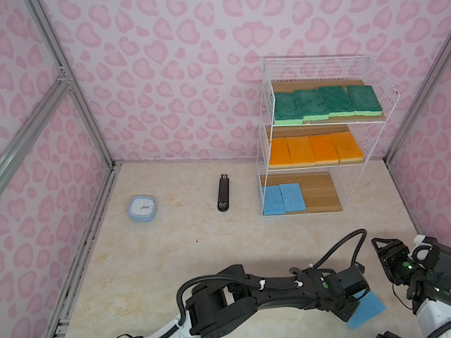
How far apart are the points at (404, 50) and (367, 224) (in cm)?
57.7
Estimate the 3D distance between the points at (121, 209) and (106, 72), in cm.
47.8
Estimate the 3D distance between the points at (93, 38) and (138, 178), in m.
0.519
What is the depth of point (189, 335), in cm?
55.0
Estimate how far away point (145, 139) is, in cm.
118.2
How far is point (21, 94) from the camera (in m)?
0.778
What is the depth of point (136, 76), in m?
0.979
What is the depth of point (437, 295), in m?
0.581
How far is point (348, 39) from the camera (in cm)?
89.8
